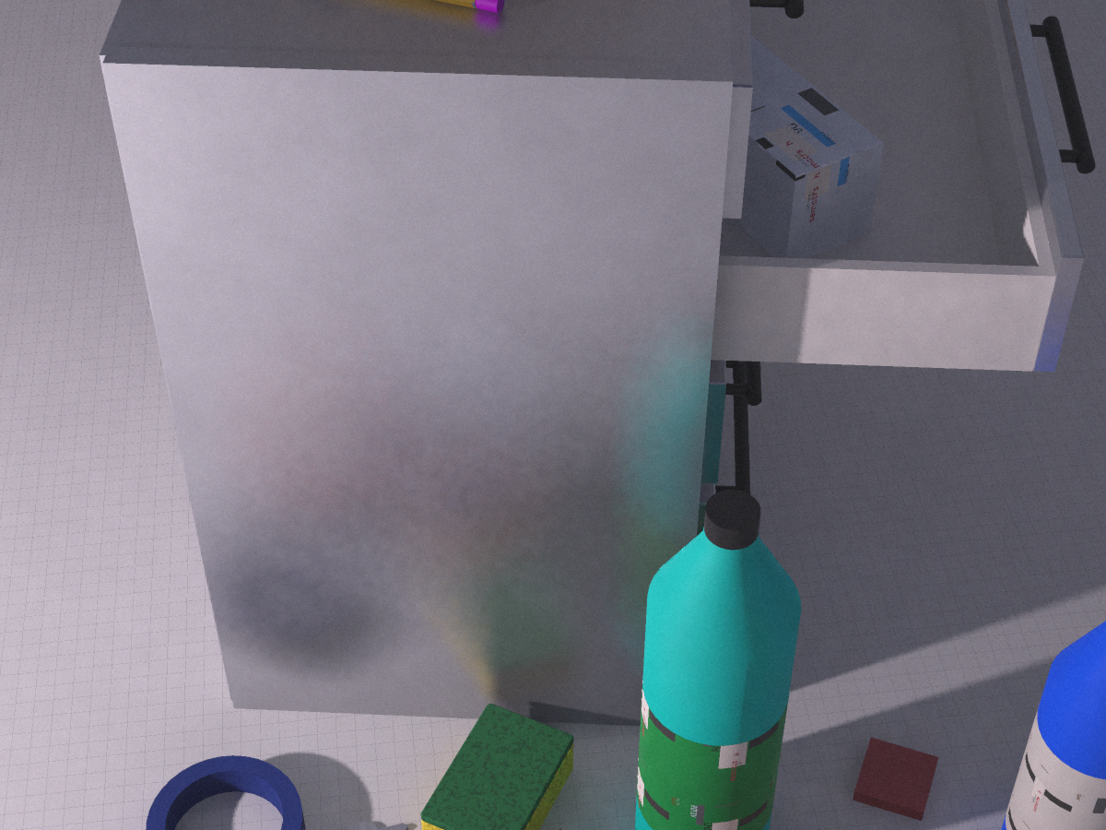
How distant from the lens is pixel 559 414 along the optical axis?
3.519ft

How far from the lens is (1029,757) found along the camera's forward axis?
1.119 meters

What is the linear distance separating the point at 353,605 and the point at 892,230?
41.9 cm

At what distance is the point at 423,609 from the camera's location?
120.4 cm

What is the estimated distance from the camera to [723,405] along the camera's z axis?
42.94 inches

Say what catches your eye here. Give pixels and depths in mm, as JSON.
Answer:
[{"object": "bottle", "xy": [716, 677], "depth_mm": 1037}]

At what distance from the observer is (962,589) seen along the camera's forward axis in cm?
136.8

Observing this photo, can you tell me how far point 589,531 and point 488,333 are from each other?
6.77 inches

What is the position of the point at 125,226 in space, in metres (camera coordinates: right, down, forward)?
(-0.385, -0.170, 1.671)

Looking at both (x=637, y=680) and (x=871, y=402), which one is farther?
(x=871, y=402)

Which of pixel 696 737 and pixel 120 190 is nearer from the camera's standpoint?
pixel 696 737

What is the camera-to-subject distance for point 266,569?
46.64 inches

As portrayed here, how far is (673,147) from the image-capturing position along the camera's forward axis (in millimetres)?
935

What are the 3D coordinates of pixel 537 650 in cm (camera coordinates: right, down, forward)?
(-1.0, 15.6, 122.8)

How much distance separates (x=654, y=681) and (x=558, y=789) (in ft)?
0.631

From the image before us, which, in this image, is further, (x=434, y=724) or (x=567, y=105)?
(x=434, y=724)

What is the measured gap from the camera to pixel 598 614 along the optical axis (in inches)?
47.19

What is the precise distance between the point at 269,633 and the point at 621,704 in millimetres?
243
